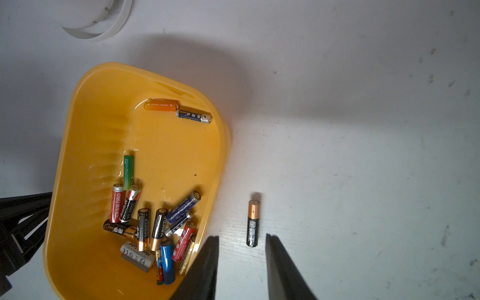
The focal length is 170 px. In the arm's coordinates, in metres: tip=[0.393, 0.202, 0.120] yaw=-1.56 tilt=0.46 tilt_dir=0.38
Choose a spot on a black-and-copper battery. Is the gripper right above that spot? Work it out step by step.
Black-and-copper battery: pixel (254, 203)
Where the gripper would land: (256, 191)
Gap right in the picture ≈ -0.002 m
Gap up in the picture ≈ -0.010 m
Picture right, in the arm's axes = (cos(yaw), sin(yaw)) = (cos(-1.56), sin(-1.56)) = (0.011, -1.000)
Picture up, in the arm's axes = (-sin(yaw), cos(yaw)) = (1.000, 0.011)
Move = gap right × picture right + gap up × picture up = -0.002 × (0.011, -1.000) + (-0.010) × (1.000, 0.011) = (-0.010, 0.002) m
Goal = tip + move = (0.393, 0.202) + (-0.010, 0.002) = (0.383, 0.204) m
Distance to move = √((-0.010)² + 0.002²) = 0.010 m
Lined up (within 0.02 m)? 0.010 < 0.02, so yes
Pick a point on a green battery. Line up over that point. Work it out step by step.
Green battery: pixel (129, 157)
Where the gripper would land: (256, 191)
Gap right in the picture ≈ -0.166 m
Gap up in the picture ≈ 0.035 m
Picture right, in the arm's axes = (cos(yaw), sin(yaw)) = (cos(-1.56), sin(-1.56)) = (0.011, -1.000)
Picture up, in the arm's axes = (-sin(yaw), cos(yaw)) = (1.000, 0.011)
Move = gap right × picture right + gap up × picture up = -0.166 × (0.011, -1.000) + 0.035 × (1.000, 0.011) = (0.033, 0.166) m
Goal = tip + move = (0.393, 0.202) + (0.033, 0.166) = (0.426, 0.368) m
Distance to move = √(0.033² + 0.166²) = 0.169 m
Lined up before the move (within 0.02 m)? 0.169 ≥ 0.02, so no
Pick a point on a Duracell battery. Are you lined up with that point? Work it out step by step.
Duracell battery: pixel (144, 211)
Where the gripper would land: (256, 191)
Gap right in the picture ≈ -0.144 m
Gap up in the picture ≈ -0.029 m
Picture right, in the arm's axes = (cos(yaw), sin(yaw)) = (cos(-1.56), sin(-1.56)) = (0.011, -1.000)
Picture up, in the arm's axes = (-sin(yaw), cos(yaw)) = (1.000, 0.011)
Move = gap right × picture right + gap up × picture up = -0.144 × (0.011, -1.000) + (-0.029) × (1.000, 0.011) = (-0.031, 0.144) m
Goal = tip + move = (0.393, 0.202) + (-0.031, 0.144) = (0.362, 0.346) m
Distance to move = √((-0.031)² + 0.144²) = 0.147 m
Lined up (within 0.02 m)? 0.147 ≥ 0.02, so no
